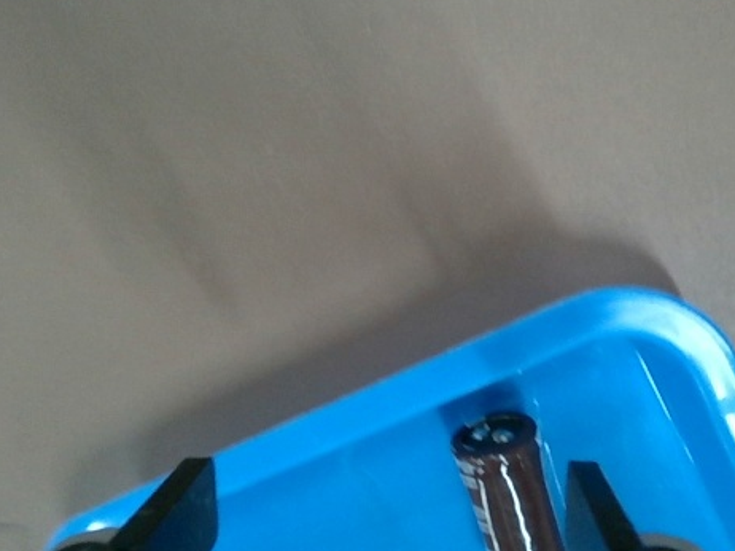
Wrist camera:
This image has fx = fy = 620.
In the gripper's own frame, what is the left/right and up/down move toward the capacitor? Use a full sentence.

You point straight at the capacitor after moving 3.7 cm to the right and 2.4 cm down.

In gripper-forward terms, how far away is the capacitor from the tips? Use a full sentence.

To be level with the capacitor, the gripper must still advance 3.3 cm.

